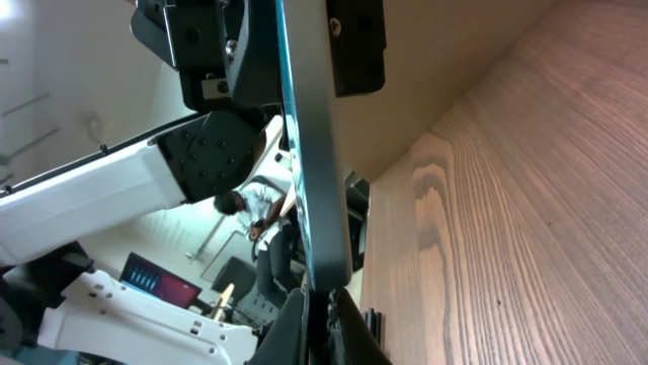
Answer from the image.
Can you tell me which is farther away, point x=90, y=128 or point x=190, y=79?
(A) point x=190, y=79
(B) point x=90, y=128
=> (B)
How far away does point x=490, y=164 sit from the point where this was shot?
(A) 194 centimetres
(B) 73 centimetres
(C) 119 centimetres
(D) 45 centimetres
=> (D)
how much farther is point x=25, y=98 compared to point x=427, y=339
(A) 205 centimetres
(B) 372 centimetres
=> (A)
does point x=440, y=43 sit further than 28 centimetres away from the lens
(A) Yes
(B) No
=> (A)
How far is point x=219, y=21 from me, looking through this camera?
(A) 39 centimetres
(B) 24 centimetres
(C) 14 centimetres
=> (C)
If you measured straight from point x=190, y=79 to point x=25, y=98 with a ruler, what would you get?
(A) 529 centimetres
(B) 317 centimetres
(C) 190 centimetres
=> (B)
